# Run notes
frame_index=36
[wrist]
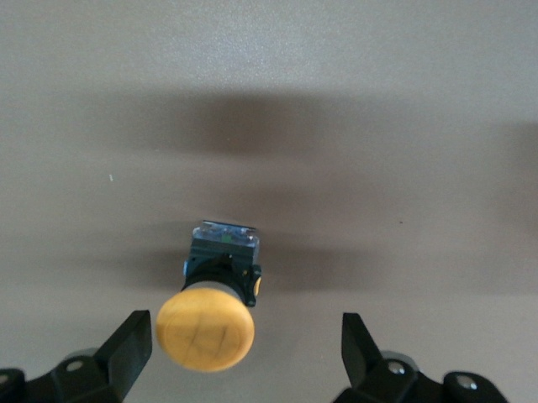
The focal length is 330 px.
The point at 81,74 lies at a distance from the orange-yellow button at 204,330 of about 14 cm.
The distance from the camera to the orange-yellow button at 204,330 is 12 cm.
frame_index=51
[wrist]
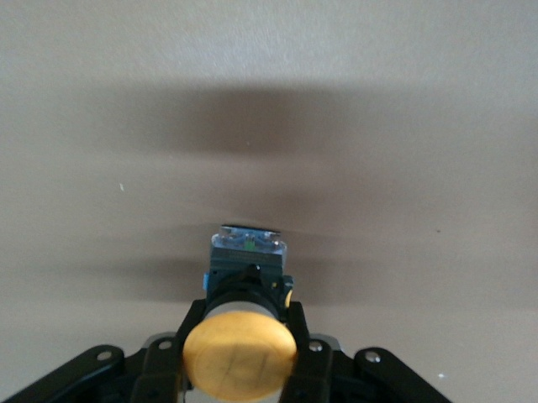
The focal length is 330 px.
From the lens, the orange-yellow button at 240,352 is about 11 cm away.
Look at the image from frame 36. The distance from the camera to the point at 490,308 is 22 cm.
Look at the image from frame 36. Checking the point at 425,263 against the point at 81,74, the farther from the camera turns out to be the point at 425,263.
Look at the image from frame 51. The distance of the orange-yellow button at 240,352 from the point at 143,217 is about 10 cm.
